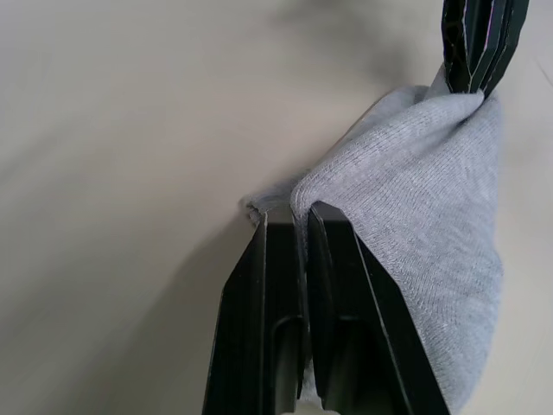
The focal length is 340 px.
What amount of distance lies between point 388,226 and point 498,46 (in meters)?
0.12

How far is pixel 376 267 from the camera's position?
68 mm

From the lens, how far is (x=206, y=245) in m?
0.12

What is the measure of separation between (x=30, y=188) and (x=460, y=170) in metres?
0.16

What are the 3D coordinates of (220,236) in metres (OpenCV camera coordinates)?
(-0.020, 0.011, 0.122)

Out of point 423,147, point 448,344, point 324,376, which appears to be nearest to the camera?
point 324,376

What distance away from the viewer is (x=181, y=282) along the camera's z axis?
11.1 cm

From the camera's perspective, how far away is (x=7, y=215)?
0.11 m

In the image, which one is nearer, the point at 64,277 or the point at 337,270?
the point at 337,270

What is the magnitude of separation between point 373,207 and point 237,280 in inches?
2.30

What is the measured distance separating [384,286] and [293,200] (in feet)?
0.13

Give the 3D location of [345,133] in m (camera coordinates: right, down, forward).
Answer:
(0.036, -0.037, 0.176)

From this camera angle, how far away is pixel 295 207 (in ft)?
0.32

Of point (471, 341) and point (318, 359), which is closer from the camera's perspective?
point (318, 359)

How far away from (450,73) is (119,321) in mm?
179

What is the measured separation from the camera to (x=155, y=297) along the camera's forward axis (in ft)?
0.35

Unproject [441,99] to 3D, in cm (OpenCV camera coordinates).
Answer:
(7.2, -4.6, 14.7)

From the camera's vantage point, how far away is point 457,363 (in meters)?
0.09

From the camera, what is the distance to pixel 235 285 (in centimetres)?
6.7

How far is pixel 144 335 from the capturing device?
99mm

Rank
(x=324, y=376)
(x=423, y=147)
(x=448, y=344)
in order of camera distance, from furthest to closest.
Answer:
(x=423, y=147)
(x=448, y=344)
(x=324, y=376)

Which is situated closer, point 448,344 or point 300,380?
point 300,380

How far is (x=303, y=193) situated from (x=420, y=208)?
4.6 centimetres
